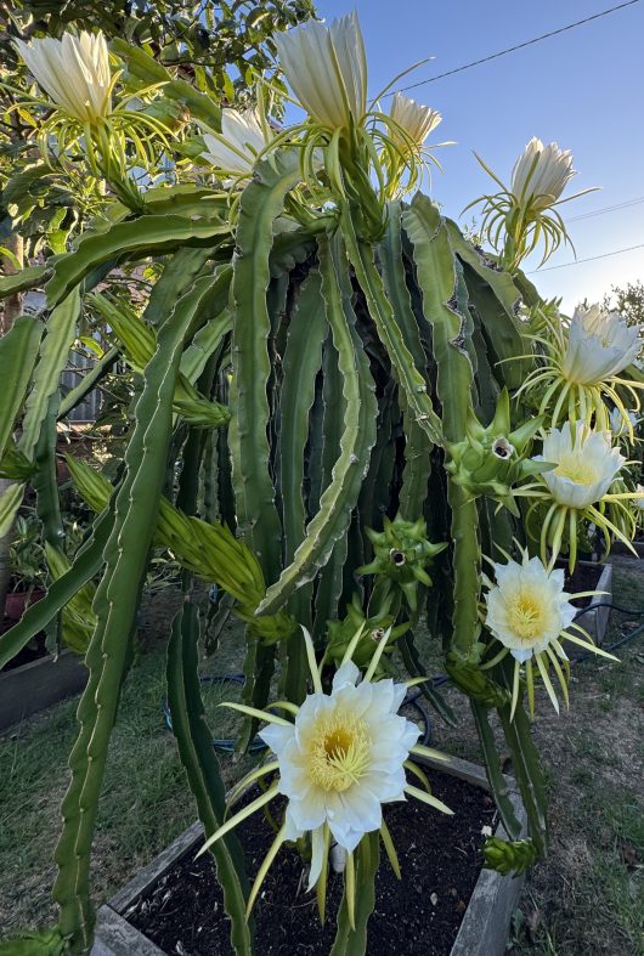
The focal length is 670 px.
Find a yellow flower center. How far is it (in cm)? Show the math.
Pixel: (339, 752)
Opposite edges: (326, 790), (351, 714)
Apparent size = sqrt((351 - 326)^2 + (790 - 714)^2) = 80 px
True size: about 7.8 cm
Depth = focal length * true size / apparent size = 670 * 7.8 / 80 = 65.3 cm
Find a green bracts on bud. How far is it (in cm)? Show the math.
Pixel: (142, 355)
Opposite edges: (94, 293), (216, 426)
Apparent size = sqrt((216 - 94)^2 + (426 - 293)^2) = 180 px
True size: about 23.5 cm
Depth = focal length * true size / apparent size = 670 * 23.5 / 180 = 87.5 cm
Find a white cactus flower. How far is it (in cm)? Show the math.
Pixel: (335, 764)
Opposite edges: (248, 910), (389, 631)
Apparent size = sqrt((389 - 248)^2 + (910 - 631)^2) = 313 px
True size: about 30.4 cm
Depth = focal length * true size / apparent size = 670 * 30.4 / 313 = 65.1 cm
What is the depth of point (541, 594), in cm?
78.2
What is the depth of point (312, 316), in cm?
102.0
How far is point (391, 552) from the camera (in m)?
0.79
